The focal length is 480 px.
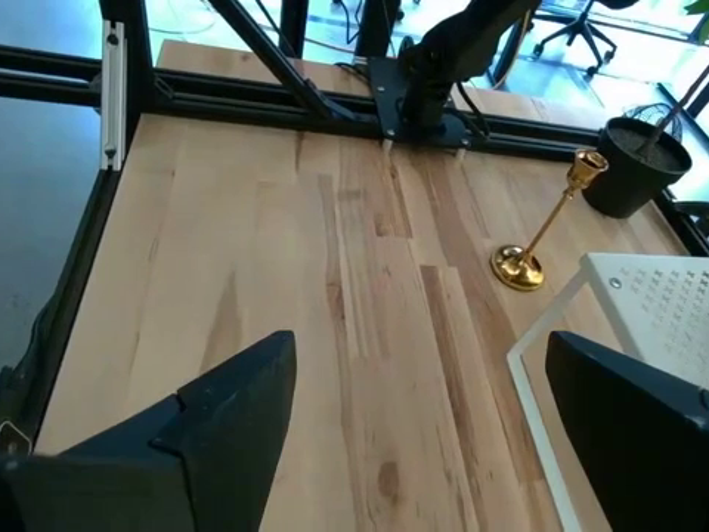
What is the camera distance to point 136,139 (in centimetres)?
56.6

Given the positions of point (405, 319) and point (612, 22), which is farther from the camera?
point (612, 22)

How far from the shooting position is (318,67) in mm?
745

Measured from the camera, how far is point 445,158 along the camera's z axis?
0.661 metres

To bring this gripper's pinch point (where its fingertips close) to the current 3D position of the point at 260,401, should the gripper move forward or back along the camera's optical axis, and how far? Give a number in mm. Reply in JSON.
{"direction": "back", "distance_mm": 25}

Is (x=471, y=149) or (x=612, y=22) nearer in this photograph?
(x=471, y=149)

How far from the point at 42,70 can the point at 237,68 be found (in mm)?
234

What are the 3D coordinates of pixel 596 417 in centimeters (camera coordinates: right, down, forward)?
(4.4, 2.8, 8.4)

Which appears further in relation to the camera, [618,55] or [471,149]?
[618,55]

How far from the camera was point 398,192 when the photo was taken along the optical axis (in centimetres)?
59.5

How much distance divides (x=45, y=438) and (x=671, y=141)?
750 mm

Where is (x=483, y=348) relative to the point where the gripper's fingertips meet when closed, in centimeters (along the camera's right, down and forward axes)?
(11.1, 6.3, 36.1)

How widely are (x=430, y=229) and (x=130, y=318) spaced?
32.8 cm

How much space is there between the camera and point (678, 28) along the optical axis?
140.70 inches

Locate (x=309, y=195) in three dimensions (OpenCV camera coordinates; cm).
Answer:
(-5.1, -8.1, 56.0)

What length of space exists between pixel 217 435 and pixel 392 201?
52.9 cm

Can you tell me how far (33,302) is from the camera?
42.8cm

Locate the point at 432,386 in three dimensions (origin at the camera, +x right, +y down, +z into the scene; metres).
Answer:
(0.071, 0.109, 0.432)

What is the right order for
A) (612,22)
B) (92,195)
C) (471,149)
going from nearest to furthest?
(92,195) < (471,149) < (612,22)

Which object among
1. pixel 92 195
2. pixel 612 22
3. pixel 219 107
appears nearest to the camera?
pixel 92 195

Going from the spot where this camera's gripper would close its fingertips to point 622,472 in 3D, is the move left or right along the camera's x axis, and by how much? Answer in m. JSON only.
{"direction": "right", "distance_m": 0.027}

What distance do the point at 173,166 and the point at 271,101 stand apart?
0.171 metres

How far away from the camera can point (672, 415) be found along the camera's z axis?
0.212ft

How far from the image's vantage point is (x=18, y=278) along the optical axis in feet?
1.437

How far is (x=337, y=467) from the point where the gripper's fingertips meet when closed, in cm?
29.9

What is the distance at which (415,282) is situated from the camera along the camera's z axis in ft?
1.662

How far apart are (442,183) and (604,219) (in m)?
0.239
